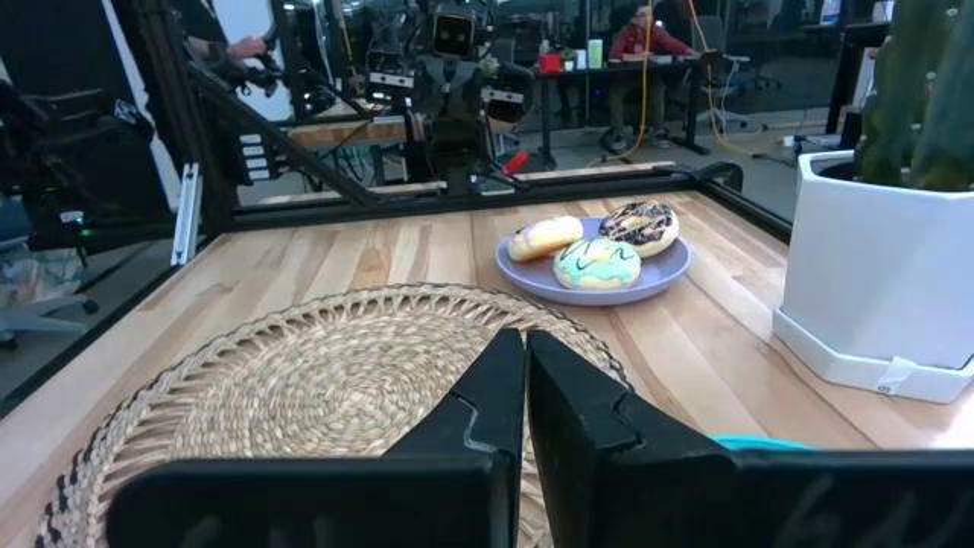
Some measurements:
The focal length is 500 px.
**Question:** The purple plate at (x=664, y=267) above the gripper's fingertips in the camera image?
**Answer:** Yes.

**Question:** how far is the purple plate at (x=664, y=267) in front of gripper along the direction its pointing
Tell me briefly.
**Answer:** Approx. 372 mm.

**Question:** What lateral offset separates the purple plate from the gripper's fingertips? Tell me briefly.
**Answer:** Close to 167 mm right.

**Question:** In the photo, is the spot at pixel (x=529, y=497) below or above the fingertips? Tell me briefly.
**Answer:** In the photo, the spot at pixel (x=529, y=497) is below the fingertips.

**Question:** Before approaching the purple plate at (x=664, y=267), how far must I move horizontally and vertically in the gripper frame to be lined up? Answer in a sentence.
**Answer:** It's 167 mm right and 111 mm down in the gripper's frame.

